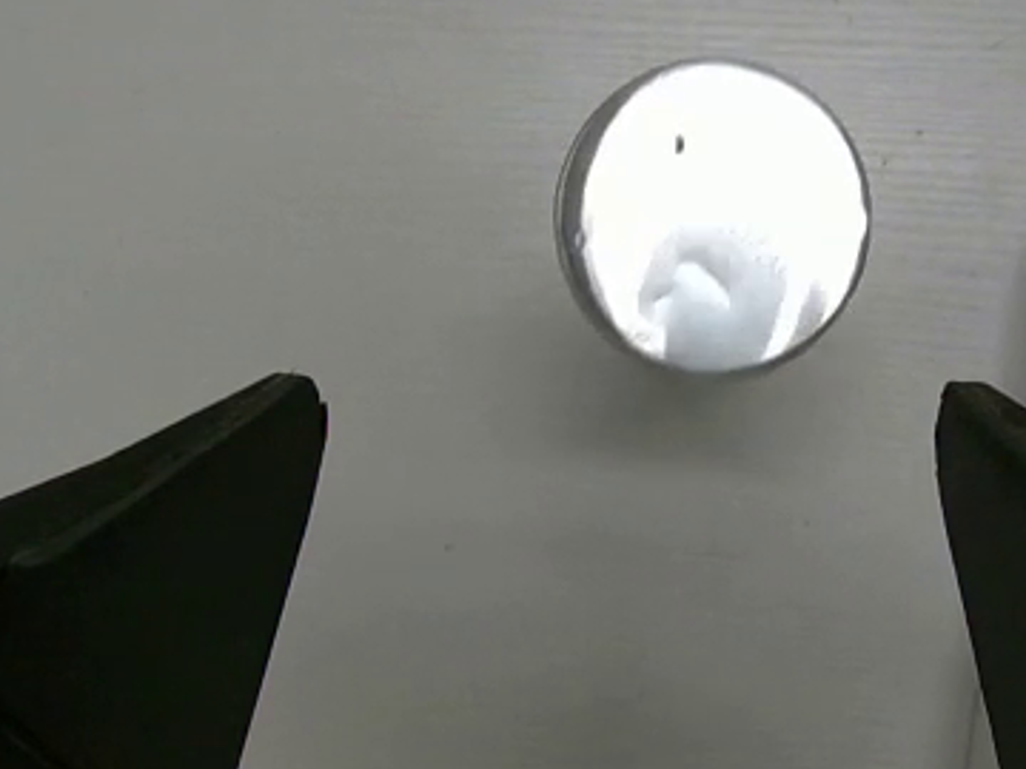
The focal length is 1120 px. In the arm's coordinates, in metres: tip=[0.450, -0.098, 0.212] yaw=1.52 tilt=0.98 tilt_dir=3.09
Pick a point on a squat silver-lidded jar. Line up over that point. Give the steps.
Squat silver-lidded jar: at (713, 183)
Where the gripper would land: (650, 392)
Error right in the image ≈ 0.014 m
Error up in the image ≈ 0.039 m
Image right, in the arm's axes = (cos(yaw), sin(yaw)) = (cos(1.52), sin(1.52)) = (0.051, 0.999)
Image up, in the arm's axes = (-sin(yaw), cos(yaw)) = (-0.999, 0.051)
Move = error right × image right + error up × image up = 0.014 × (0.051, 0.999) + 0.039 × (-0.999, 0.051) = (-0.038, 0.016) m
Goal = tip + move = (0.450, -0.098) + (-0.038, 0.016) = (0.412, -0.082) m
Distance to move = √((-0.038)² + 0.016²) = 0.041 m
Lined up before moving (within 0.02 m)? 0.041 ≥ 0.02, so no
